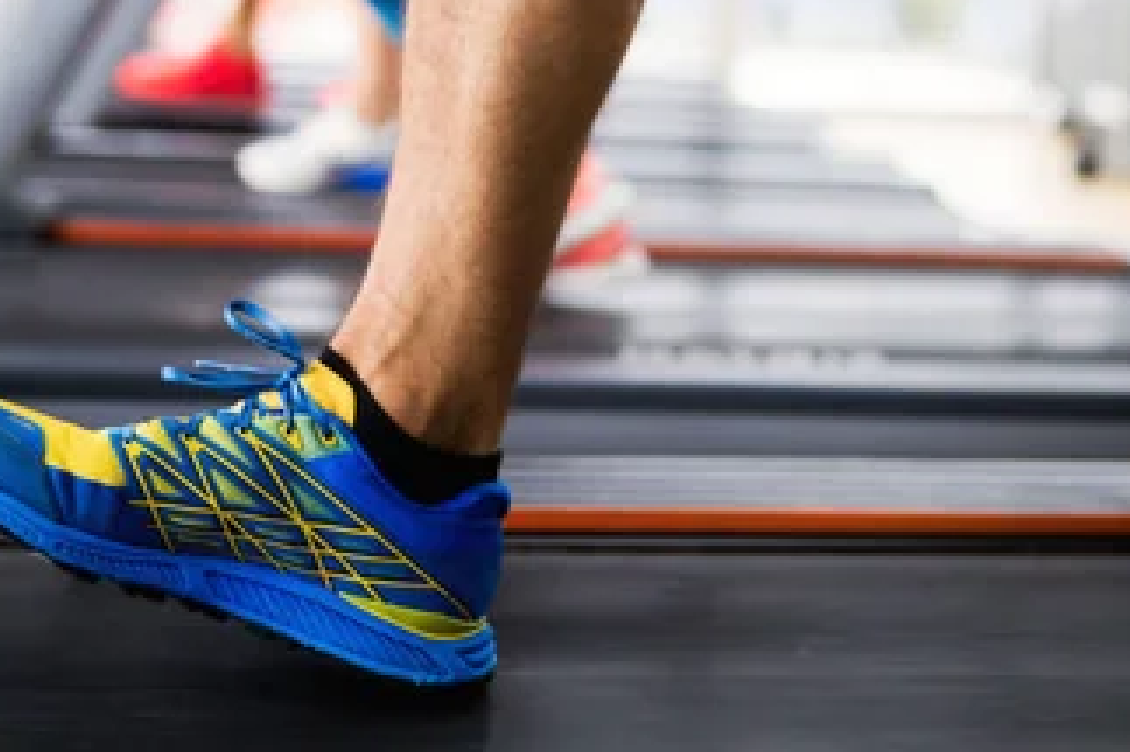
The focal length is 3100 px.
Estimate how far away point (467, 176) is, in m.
1.840
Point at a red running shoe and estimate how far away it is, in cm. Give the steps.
Position in the image: (194, 82)
Edge pixels: (113, 78), (267, 89)
Apparent size = sqrt((267 - 113)^2 + (89 - 78)^2) = 154 px
Actual size: about 22.5 cm
Depth = focal length * actual size / apparent size = 3100 * 22.5 / 154 = 452.9 cm
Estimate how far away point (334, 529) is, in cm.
186.0
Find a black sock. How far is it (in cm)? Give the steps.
Position in the image: (407, 449)
Edge pixels: (323, 365), (463, 491)
Apparent size = sqrt((463 - 323)^2 + (491 - 365)^2) = 188 px
Actual size: about 11.3 cm
Depth = focal length * actual size / apparent size = 3100 * 11.3 / 188 = 186.3 cm
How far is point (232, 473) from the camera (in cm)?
187.5
